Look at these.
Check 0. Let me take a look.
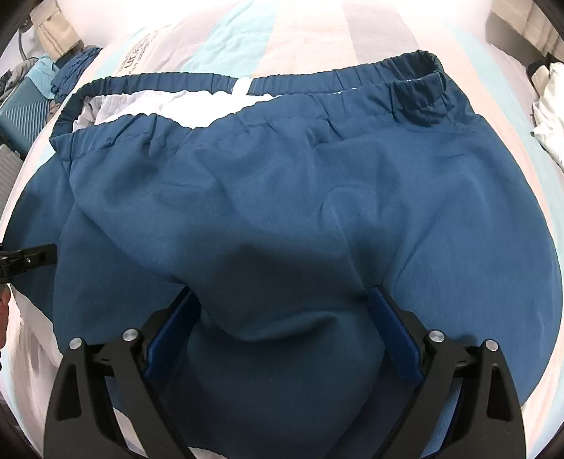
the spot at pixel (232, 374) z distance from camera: 0.086 m
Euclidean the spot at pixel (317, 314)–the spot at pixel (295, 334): 0.014 m
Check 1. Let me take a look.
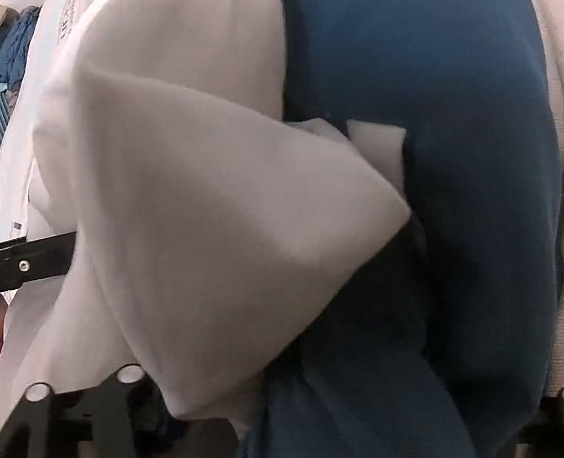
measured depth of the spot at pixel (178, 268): 0.069 m
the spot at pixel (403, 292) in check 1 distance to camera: 0.076 m
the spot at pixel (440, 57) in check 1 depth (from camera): 0.060 m
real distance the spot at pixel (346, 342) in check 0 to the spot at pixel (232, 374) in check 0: 0.054 m
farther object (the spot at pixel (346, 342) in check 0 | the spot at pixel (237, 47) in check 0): the spot at pixel (237, 47) in check 0
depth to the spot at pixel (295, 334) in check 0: 0.094 m
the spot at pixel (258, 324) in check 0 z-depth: 0.093 m
